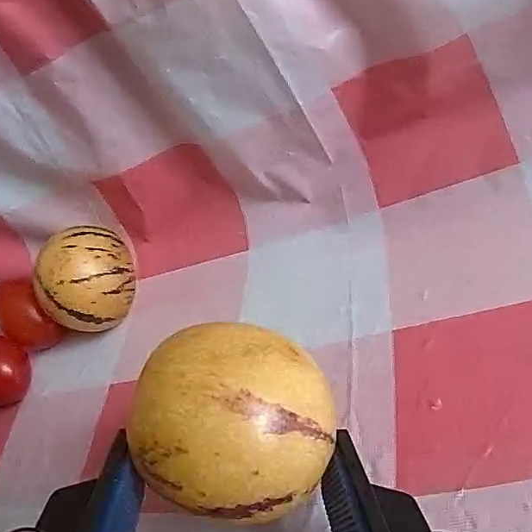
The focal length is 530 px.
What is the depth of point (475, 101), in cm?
16.3
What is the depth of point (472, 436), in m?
0.122
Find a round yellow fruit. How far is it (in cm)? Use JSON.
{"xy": [230, 425], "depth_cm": 9.5}
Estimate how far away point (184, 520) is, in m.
0.150
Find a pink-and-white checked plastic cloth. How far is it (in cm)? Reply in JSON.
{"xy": [509, 74], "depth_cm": 15.1}
